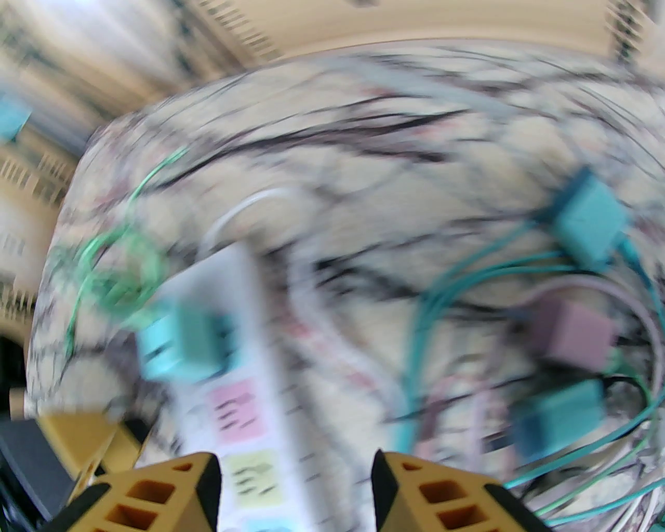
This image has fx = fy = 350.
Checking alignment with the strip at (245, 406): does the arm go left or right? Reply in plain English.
Going by the photo, left.
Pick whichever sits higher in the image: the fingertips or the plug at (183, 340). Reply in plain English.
The plug at (183, 340) is higher in the image.
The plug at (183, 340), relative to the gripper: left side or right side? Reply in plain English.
Left!
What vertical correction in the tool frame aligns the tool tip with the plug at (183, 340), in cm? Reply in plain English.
The TCP, moving up or down in gripper coordinates to center on the plug at (183, 340), needs to go 2.4 cm down.
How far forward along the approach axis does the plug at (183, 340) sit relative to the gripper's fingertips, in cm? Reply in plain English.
7.6 cm ahead.
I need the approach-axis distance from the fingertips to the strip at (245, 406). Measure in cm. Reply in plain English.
Something like 7.0 cm.
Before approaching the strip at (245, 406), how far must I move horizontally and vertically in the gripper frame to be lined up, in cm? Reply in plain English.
It's 3.2 cm to the left and 6.7 cm down.
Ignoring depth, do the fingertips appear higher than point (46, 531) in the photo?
Yes.
